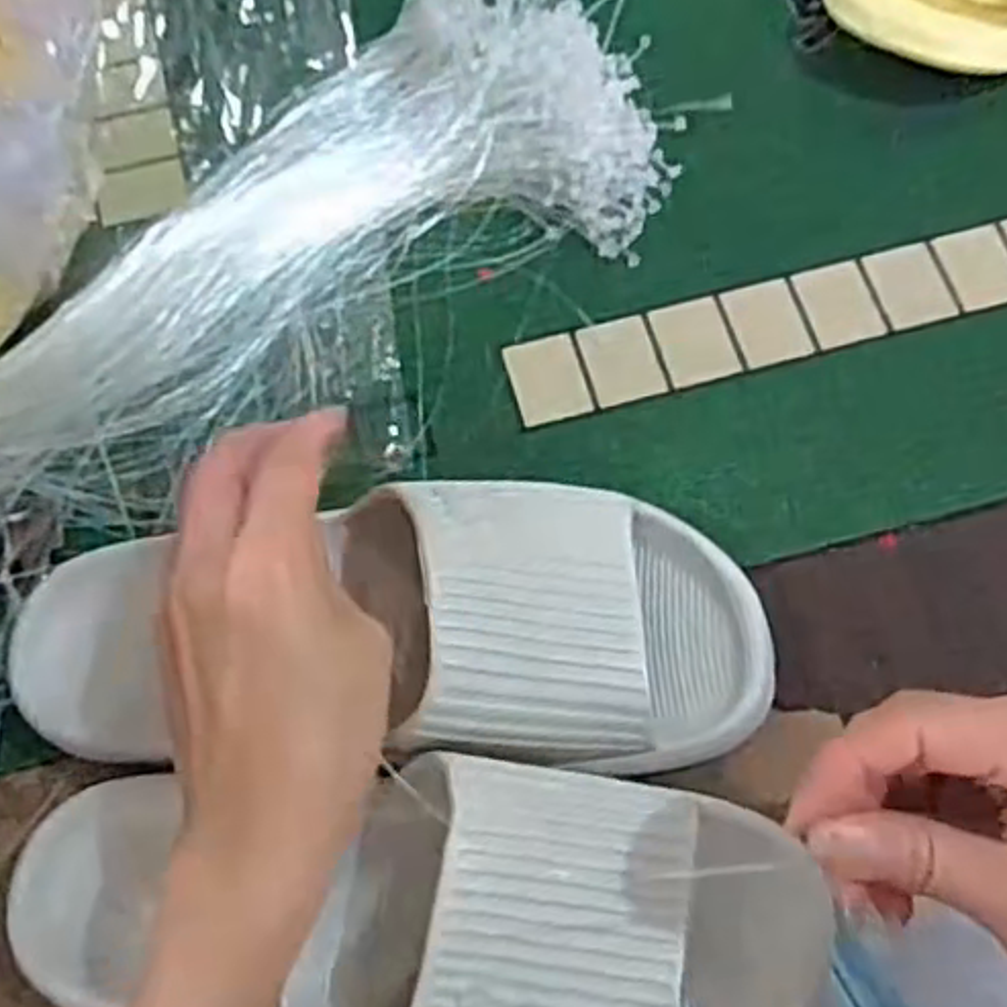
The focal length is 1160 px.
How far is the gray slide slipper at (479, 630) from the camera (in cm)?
38.8
